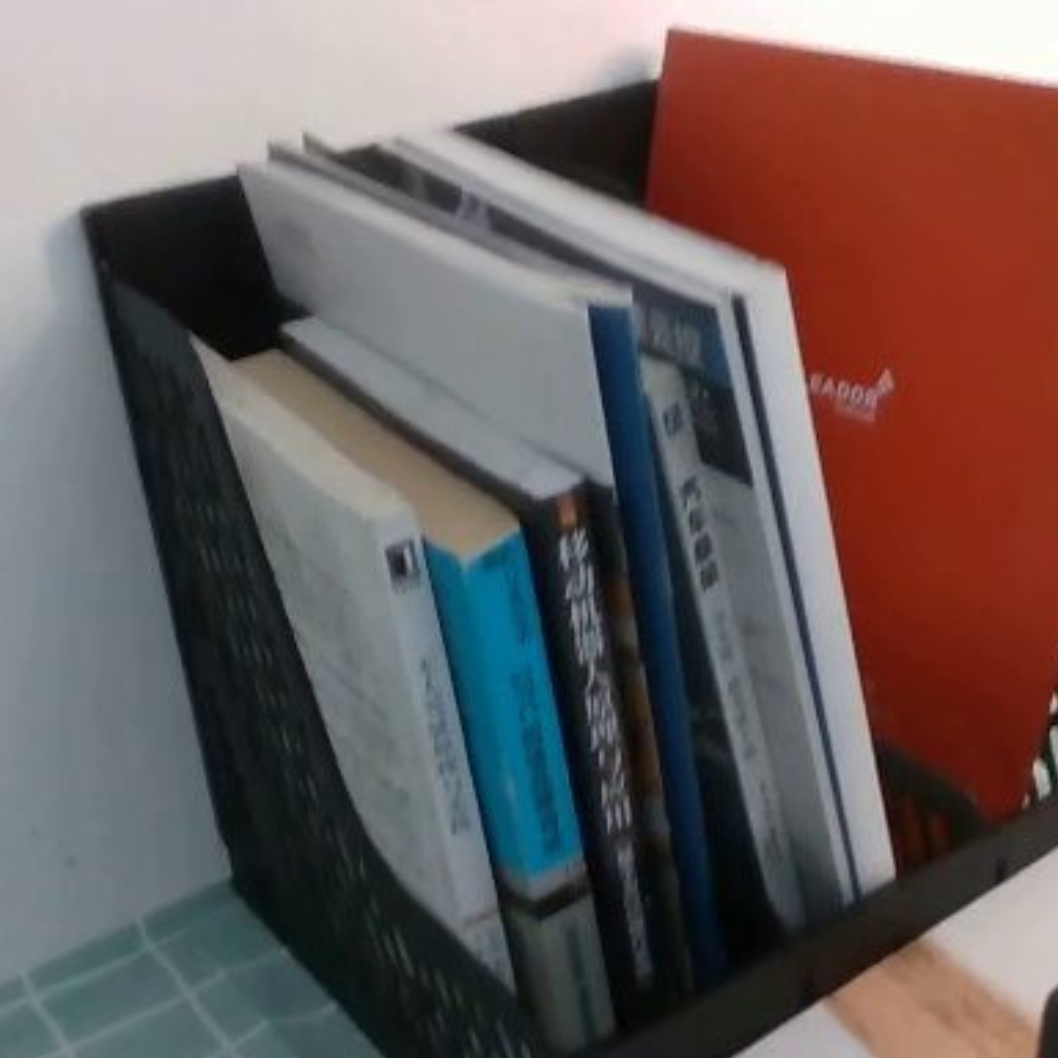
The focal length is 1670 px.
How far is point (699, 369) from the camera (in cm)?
41.1
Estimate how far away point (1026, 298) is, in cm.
53.8
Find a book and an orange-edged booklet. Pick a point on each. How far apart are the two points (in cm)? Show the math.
Book: at (339, 534), depth ≈ 42.9 cm
Orange-edged booklet: at (974, 232), depth ≈ 54.6 cm
Offset in the image plane ≈ 22.1 cm
Depth offset = 54.6 - 42.9 = 11.7 cm
Total distance = √(offset in the image plane² + depth offset²) = √(22.1² + 11.7²) = 25.0 cm
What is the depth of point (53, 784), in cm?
62.0
